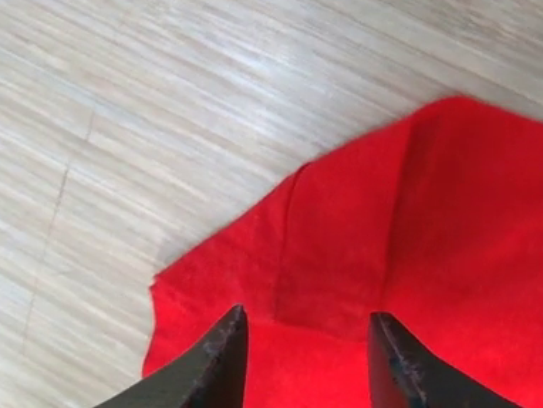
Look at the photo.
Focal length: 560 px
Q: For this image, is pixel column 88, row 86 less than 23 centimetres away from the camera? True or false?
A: true
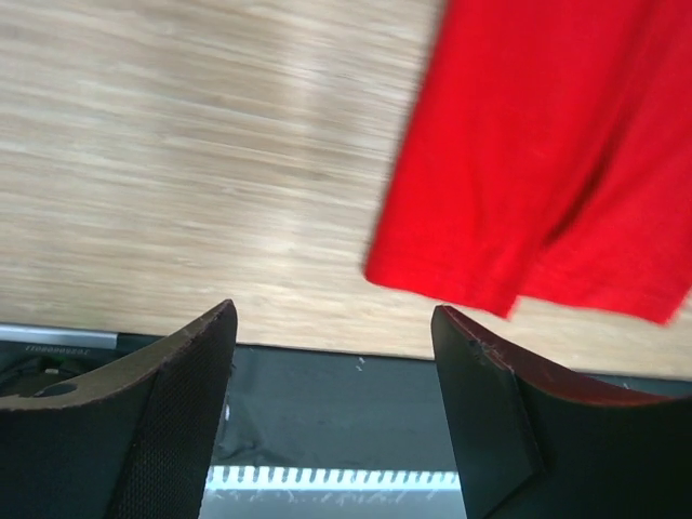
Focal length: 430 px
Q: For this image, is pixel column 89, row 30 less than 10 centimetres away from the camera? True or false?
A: false
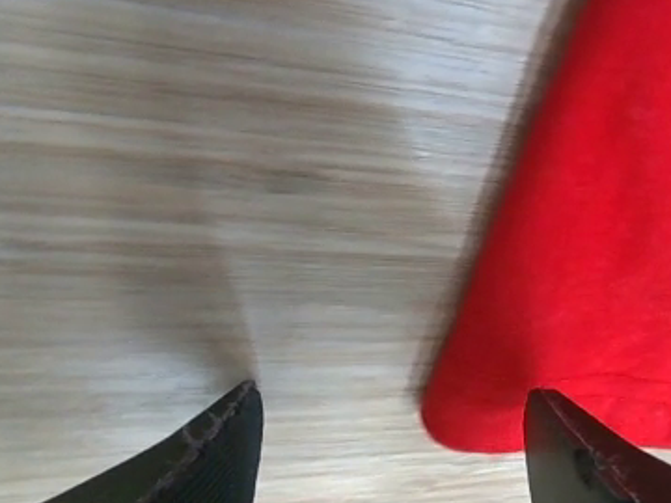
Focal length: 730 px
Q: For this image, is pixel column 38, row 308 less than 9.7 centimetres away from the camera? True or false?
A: false
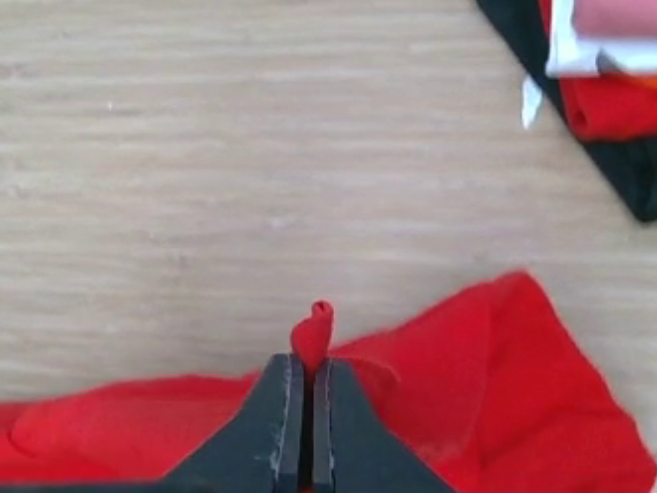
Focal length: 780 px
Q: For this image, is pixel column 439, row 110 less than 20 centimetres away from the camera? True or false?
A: false
